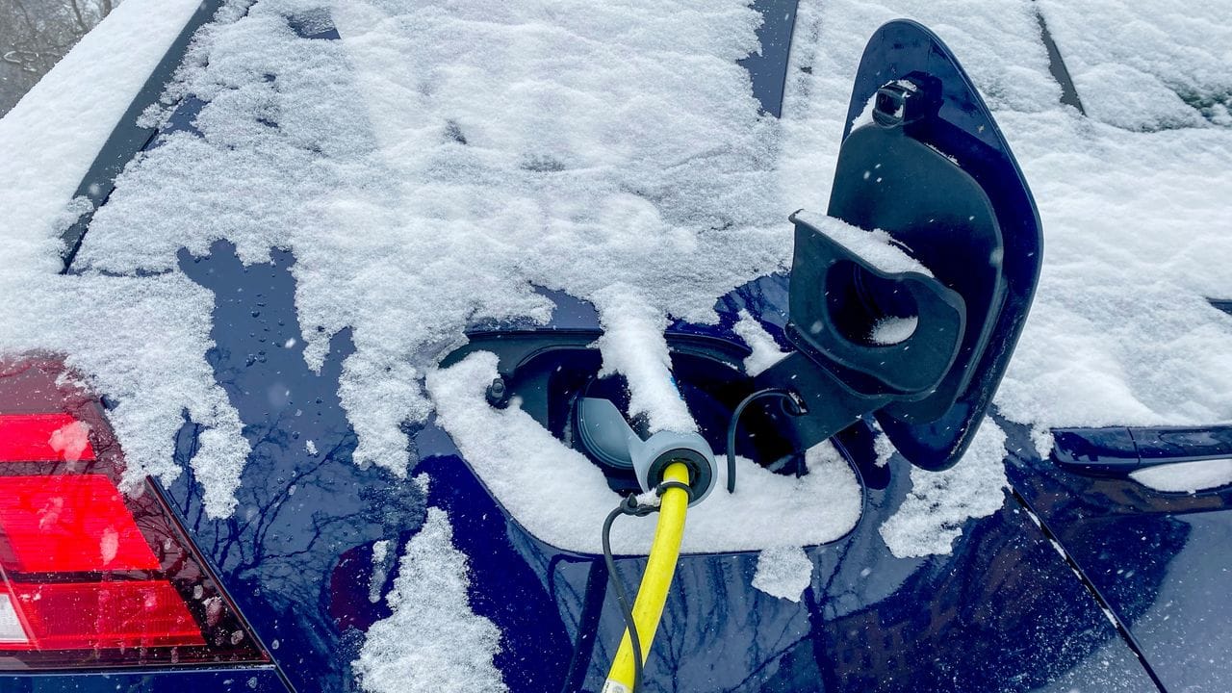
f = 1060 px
Question: How far does the camera sit from the grey plug body?
A. 52.4 cm
B. 82.4 cm
C. 129.6 cm
Answer: A

